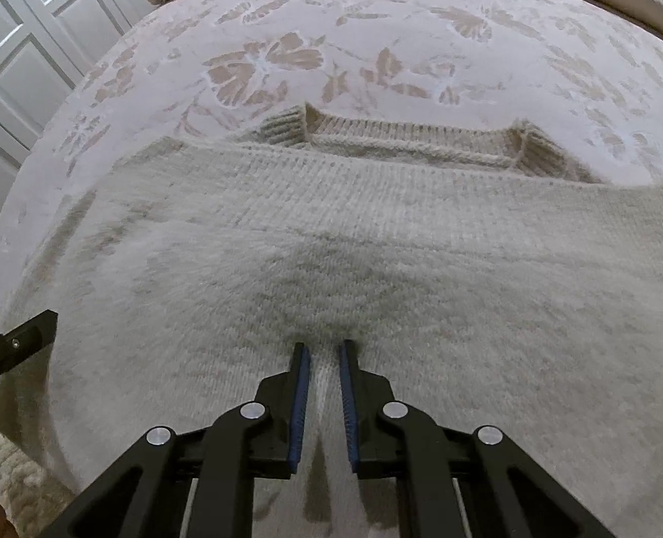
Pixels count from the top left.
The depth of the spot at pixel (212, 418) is 10.9 cm.
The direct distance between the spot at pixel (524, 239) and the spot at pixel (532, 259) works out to 1.1 cm.
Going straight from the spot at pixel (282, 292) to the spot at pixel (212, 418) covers 6.1 cm.
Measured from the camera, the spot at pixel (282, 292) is 12.4 cm away.
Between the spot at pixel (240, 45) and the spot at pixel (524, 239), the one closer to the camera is the spot at pixel (524, 239).
